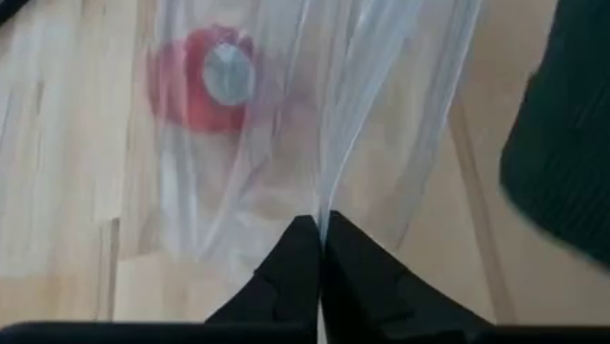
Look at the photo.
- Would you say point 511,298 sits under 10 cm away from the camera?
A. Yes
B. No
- B. No
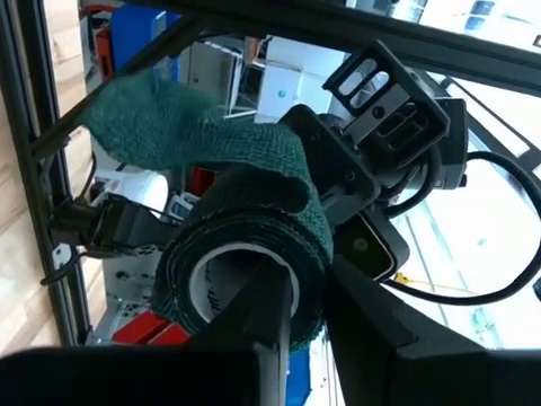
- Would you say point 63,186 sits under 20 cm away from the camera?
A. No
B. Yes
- A. No
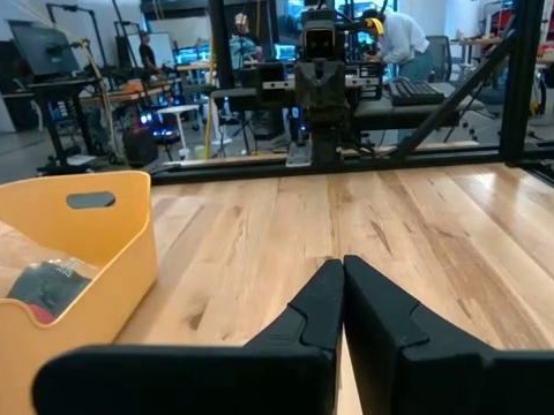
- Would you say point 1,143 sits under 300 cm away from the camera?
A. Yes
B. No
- B. No
